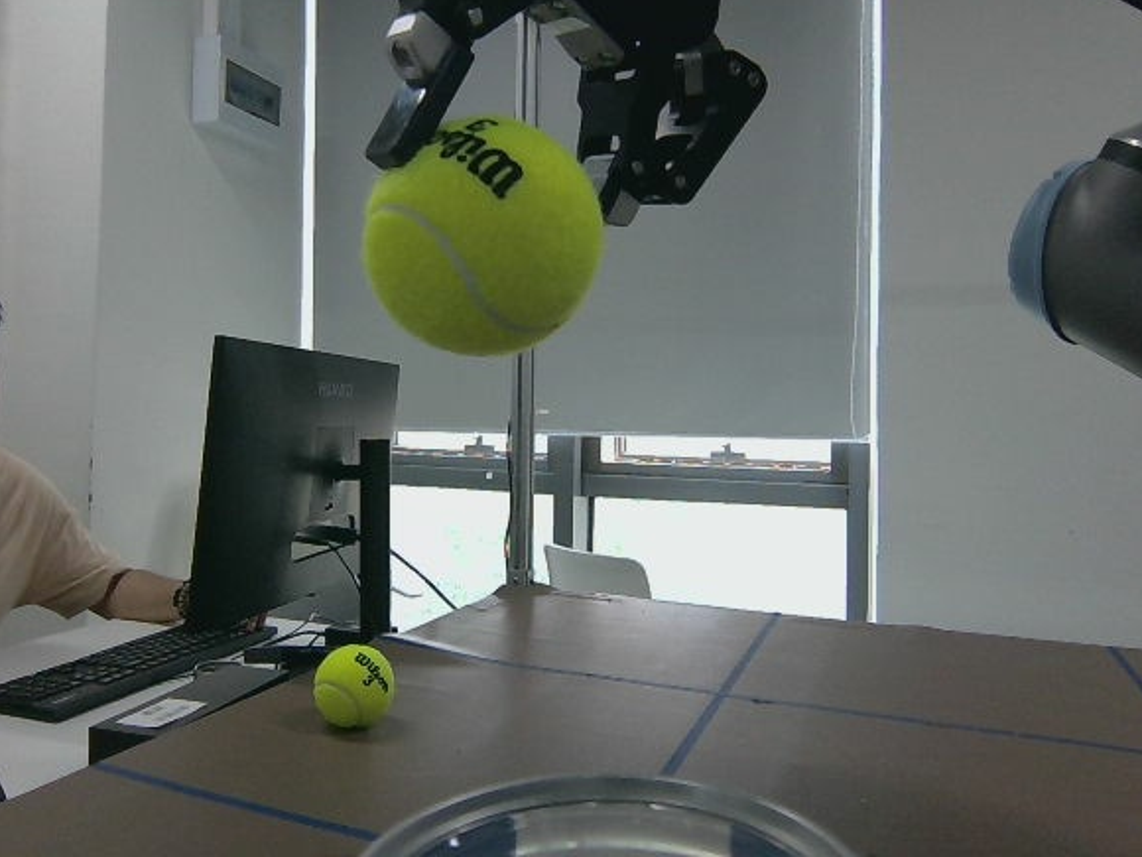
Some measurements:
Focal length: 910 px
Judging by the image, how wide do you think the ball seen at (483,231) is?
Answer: 0.070 m
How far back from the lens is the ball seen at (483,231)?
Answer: 0.253 m
